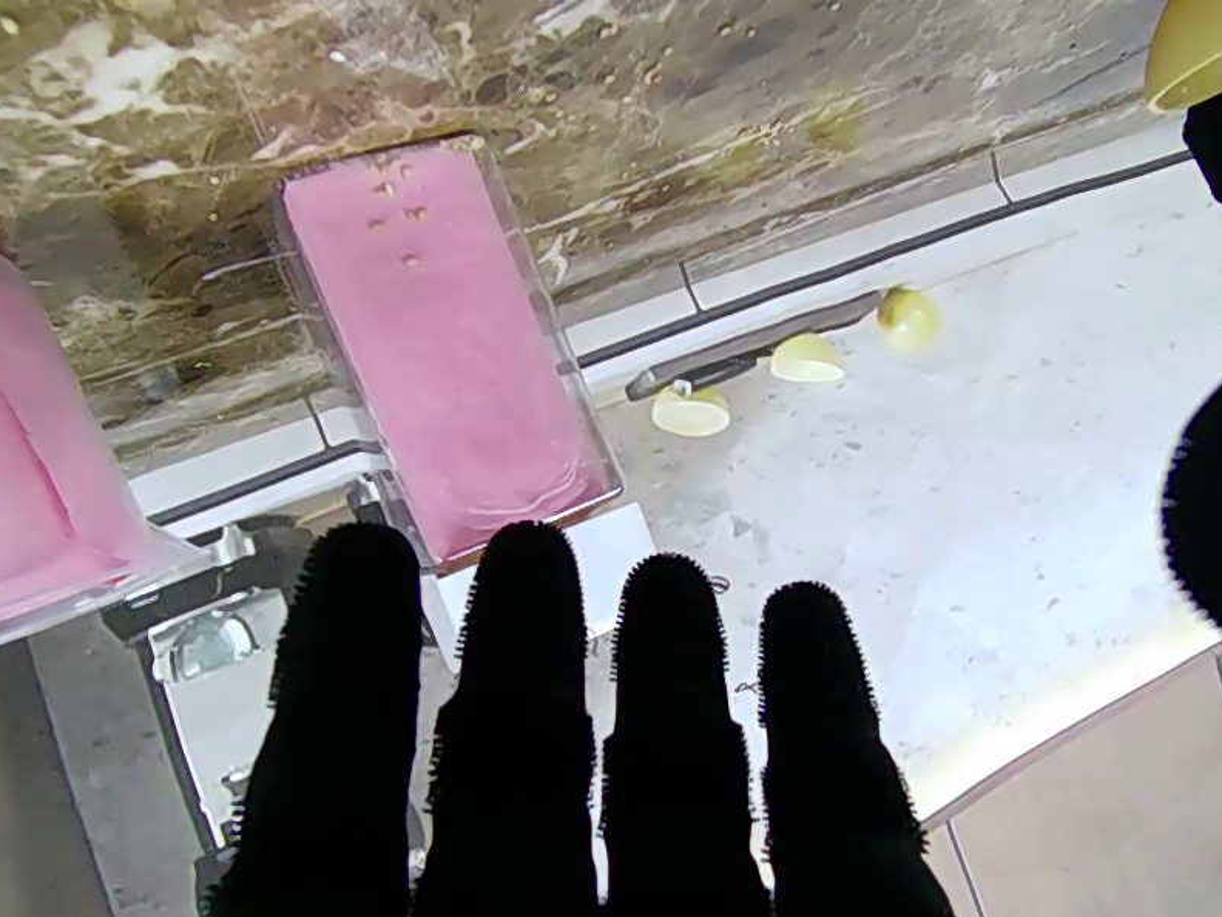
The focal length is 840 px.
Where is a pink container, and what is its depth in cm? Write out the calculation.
Pixel: (449, 343)
Edge pixels: (348, 383), (549, 301)
Apparent size = √((549 - 348)² + (383 - 301)²) = 217 px
Real size ≈ 5.6 cm
Distance from the camera = focal length × real size / apparent size = 840 × 5.6 / 217 = 21.7 cm
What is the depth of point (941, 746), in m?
0.502
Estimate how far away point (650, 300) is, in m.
0.513
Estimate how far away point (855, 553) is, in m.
0.513
